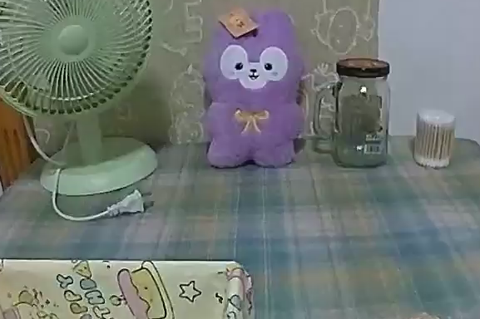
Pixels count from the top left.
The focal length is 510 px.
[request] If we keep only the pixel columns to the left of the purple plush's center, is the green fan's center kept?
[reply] Yes.
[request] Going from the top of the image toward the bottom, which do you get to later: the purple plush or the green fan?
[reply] The purple plush.
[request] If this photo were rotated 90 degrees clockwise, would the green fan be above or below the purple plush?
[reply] Above.
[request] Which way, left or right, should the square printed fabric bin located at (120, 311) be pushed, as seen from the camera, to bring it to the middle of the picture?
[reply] Right.
